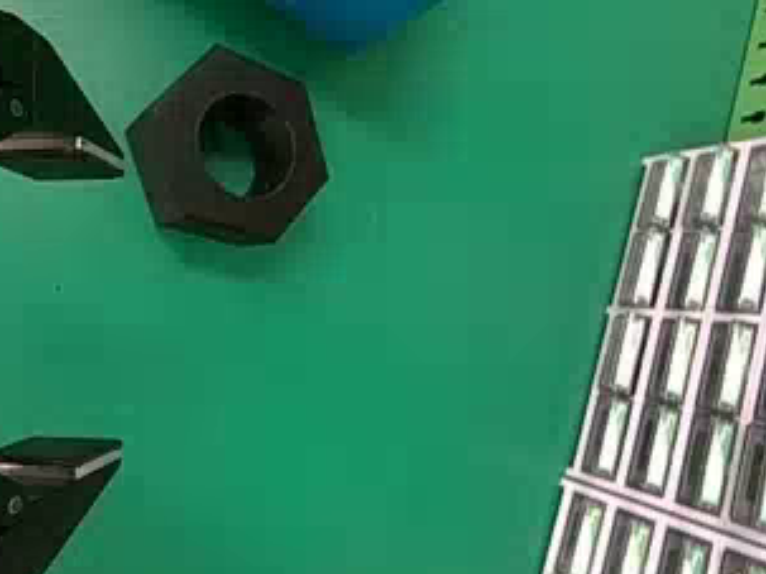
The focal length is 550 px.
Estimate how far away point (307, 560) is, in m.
0.36
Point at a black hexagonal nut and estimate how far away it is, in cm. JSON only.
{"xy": [175, 190], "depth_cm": 25.2}
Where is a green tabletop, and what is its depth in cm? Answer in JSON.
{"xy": [390, 380], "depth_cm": 38.7}
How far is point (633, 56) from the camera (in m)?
0.53
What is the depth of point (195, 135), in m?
0.26
